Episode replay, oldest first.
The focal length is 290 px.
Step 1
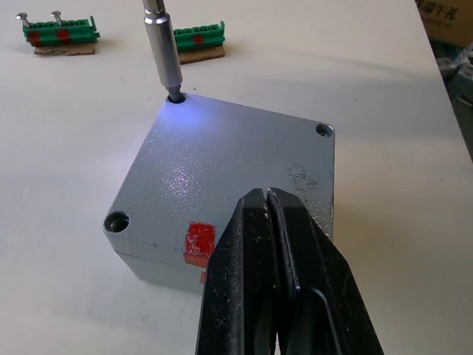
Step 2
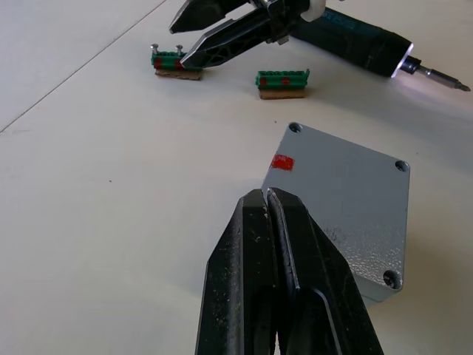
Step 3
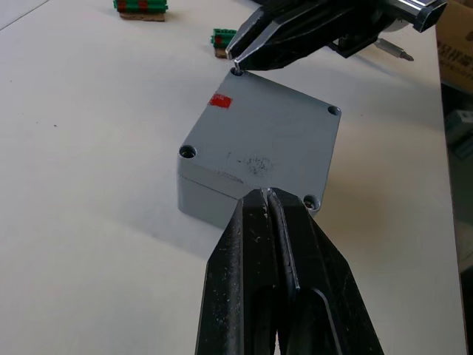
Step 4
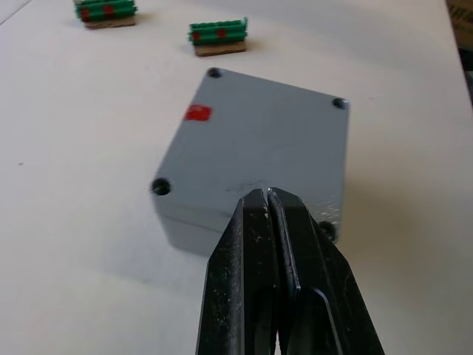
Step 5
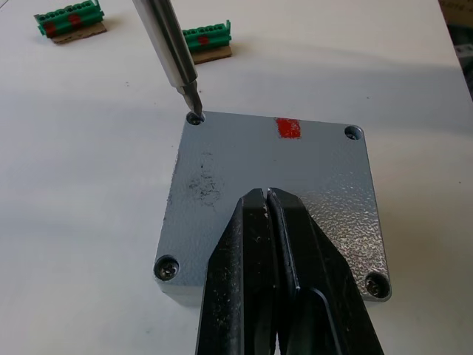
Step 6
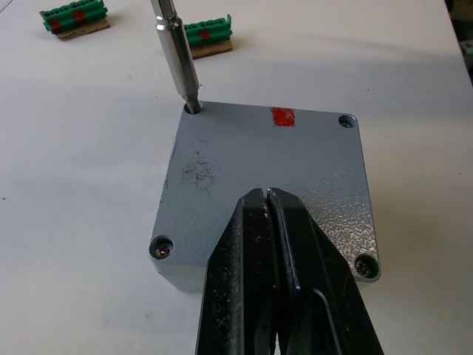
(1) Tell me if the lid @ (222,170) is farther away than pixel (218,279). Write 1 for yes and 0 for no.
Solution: 1
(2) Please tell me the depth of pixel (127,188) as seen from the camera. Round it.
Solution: about 17 cm
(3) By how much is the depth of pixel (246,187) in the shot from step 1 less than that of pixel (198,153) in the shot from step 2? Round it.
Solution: 12 cm
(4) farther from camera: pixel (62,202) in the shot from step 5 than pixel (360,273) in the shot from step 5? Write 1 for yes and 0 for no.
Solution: 1
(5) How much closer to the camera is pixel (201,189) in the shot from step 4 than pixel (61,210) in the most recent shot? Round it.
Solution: 5 cm
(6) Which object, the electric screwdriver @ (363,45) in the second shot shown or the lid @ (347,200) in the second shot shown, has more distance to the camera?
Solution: the electric screwdriver
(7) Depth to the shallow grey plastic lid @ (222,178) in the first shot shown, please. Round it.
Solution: about 11 cm
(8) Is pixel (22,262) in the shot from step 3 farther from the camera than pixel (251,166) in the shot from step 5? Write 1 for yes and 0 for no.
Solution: 1
